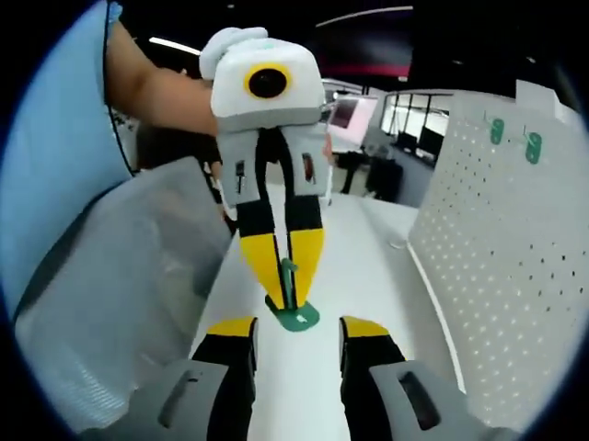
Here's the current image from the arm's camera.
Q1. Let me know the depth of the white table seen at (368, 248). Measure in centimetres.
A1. 39.4 cm.

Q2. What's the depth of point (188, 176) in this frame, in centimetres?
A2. 27.5 cm.

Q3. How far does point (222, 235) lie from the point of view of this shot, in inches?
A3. 13.5 in.

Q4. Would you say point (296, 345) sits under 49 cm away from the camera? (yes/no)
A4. Yes.

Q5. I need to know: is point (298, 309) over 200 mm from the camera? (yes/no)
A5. No.

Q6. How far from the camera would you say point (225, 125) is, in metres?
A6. 0.119 m.

